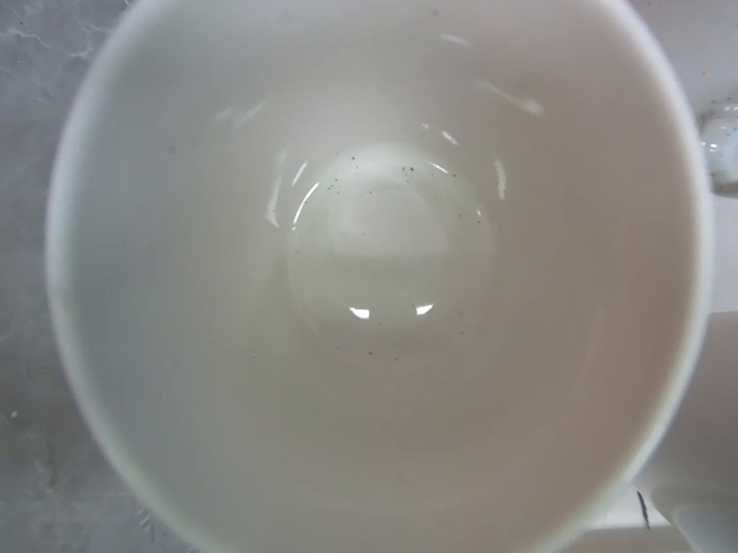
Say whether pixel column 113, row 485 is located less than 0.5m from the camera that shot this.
Yes.

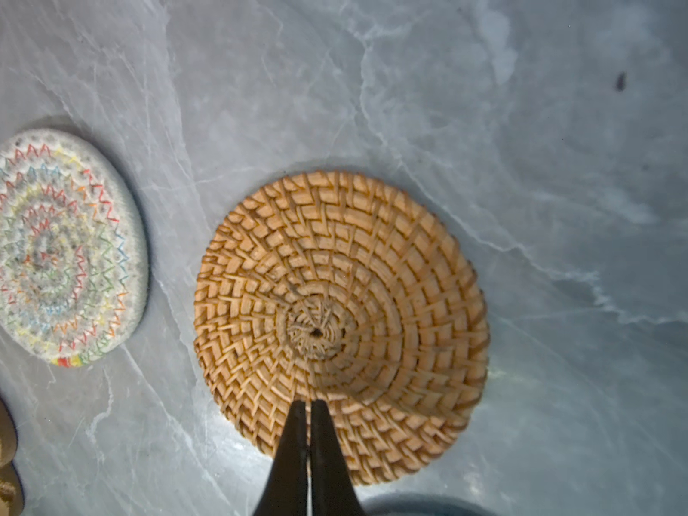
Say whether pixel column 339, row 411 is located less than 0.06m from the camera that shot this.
No.

